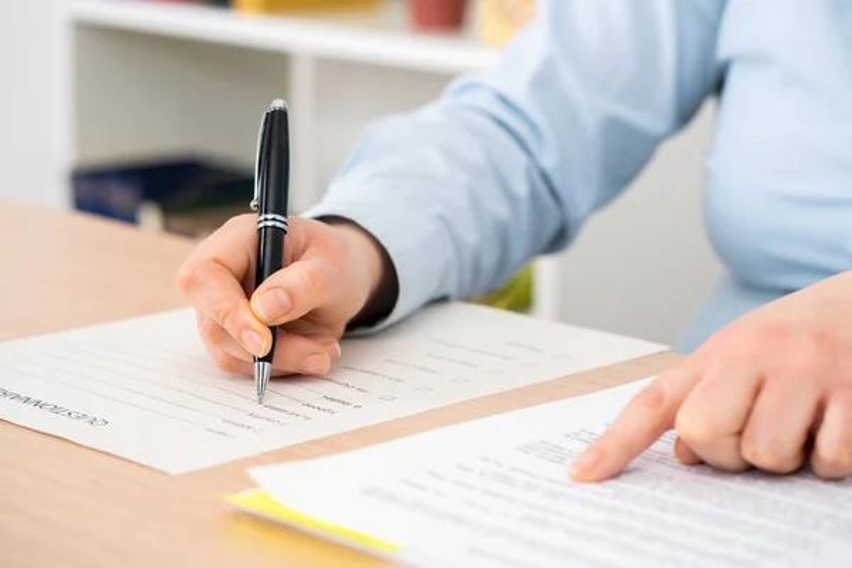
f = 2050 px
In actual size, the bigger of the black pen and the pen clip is the black pen.
